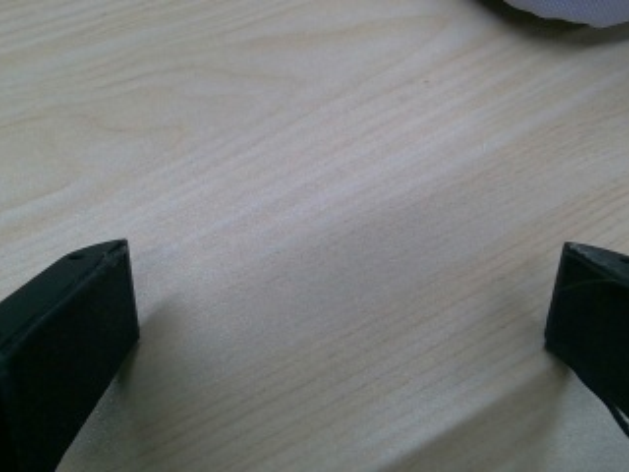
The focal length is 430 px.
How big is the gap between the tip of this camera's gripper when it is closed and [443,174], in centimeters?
3.9

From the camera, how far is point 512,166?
120mm

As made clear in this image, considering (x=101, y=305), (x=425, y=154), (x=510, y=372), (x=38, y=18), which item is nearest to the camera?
(x=101, y=305)

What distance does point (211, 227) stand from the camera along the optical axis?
111mm

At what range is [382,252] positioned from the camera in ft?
0.357

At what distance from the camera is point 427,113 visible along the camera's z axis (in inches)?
5.05

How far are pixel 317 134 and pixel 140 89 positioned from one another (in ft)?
0.191

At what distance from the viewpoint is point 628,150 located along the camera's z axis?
12.3cm

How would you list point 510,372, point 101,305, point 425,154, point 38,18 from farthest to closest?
1. point 38,18
2. point 425,154
3. point 510,372
4. point 101,305

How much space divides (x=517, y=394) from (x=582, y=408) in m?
0.014

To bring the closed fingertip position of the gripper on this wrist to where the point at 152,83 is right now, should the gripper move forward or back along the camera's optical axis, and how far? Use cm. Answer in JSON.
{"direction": "forward", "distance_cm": 1.9}

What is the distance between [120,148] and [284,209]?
0.052m

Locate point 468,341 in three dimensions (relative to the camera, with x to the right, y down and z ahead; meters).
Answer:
(0.036, 0.024, 0.099)

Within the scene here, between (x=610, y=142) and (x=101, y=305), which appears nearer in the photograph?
(x=101, y=305)

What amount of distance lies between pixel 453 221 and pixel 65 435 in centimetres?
9.6

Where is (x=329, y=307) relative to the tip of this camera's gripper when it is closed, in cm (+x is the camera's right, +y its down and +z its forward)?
(-0.3, 1.0, -1.1)

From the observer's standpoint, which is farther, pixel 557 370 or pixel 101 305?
pixel 557 370

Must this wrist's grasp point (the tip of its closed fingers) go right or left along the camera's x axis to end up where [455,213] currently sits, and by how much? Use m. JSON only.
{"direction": "right", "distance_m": 0.031}

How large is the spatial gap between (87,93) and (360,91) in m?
0.085

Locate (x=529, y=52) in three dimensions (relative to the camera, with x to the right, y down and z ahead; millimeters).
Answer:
(70, -60, 140)

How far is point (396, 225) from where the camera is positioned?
0.112 meters

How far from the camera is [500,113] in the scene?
5.06 inches

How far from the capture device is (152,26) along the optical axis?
14.4 centimetres

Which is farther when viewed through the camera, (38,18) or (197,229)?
(38,18)

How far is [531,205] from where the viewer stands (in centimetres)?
11.5

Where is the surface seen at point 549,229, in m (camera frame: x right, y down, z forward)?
(0.061, -0.002, 0.112)

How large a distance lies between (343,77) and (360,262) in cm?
6.3
